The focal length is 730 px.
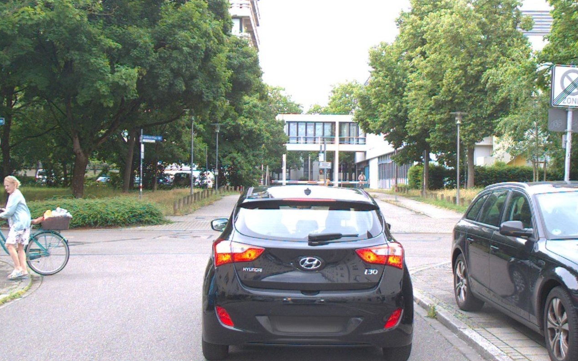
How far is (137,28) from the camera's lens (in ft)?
96.1

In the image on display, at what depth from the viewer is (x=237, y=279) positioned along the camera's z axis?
5662mm

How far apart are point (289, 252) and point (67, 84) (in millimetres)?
24639

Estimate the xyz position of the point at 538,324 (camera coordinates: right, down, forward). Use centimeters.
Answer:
(219, 120, 640)

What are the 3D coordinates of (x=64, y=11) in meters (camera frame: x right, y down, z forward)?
(-7.13, -5.13, 23.26)

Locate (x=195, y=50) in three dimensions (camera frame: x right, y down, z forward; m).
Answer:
(-3.65, -4.83, 28.65)

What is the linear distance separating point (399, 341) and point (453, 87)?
3723 cm

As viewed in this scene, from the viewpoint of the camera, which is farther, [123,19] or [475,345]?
[123,19]

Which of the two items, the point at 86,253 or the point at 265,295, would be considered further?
the point at 86,253

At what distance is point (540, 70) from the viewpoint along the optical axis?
3296 cm

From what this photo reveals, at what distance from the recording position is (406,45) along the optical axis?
4845 centimetres

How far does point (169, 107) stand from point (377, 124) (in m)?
17.6

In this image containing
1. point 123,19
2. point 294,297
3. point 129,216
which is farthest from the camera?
point 123,19

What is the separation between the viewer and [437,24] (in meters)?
45.8

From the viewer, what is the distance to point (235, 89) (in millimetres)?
36472

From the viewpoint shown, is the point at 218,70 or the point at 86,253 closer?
the point at 86,253

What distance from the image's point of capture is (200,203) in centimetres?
3586

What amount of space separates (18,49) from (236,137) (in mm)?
30808

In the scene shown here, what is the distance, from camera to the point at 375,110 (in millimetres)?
50694

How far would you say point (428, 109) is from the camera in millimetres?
42816

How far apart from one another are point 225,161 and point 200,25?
2715cm

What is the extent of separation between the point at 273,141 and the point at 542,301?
2295 inches

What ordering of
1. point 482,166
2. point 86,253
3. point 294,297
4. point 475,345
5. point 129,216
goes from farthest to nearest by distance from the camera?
point 482,166 > point 129,216 > point 86,253 > point 475,345 > point 294,297
